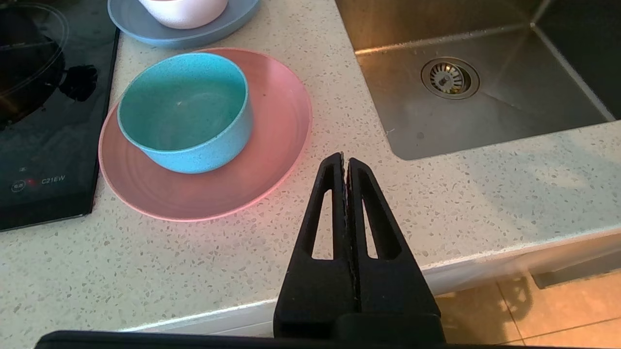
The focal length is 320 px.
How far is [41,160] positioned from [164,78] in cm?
14.0

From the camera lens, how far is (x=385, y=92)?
0.623 m

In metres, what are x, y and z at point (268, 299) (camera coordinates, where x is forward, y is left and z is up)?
(0.231, 0.032, -0.089)

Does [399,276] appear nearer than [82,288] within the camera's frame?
Yes

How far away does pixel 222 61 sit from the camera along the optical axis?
0.272m

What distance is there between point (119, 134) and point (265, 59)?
0.496 feet

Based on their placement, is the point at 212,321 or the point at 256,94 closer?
the point at 212,321

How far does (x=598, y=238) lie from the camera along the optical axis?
26.7 centimetres

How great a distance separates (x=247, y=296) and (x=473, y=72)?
636 millimetres

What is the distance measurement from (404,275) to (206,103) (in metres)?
0.270

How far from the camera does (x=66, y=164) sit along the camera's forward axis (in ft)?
0.956

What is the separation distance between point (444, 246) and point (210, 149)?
200mm

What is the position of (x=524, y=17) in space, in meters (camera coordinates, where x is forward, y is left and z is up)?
(0.689, -0.464, 0.352)

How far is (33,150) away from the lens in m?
0.302

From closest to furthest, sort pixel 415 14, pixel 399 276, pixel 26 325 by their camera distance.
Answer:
pixel 399 276 → pixel 26 325 → pixel 415 14

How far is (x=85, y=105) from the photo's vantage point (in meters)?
0.326

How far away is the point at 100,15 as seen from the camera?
40.2 centimetres

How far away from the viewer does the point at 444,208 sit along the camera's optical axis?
0.865 feet

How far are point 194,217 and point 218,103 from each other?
0.117 m

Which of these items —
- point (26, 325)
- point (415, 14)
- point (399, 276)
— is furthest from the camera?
point (415, 14)

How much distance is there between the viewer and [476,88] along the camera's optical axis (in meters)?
0.623

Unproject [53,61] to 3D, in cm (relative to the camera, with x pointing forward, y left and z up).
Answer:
(36.3, 30.0, 13.5)

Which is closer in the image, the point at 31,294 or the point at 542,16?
the point at 31,294
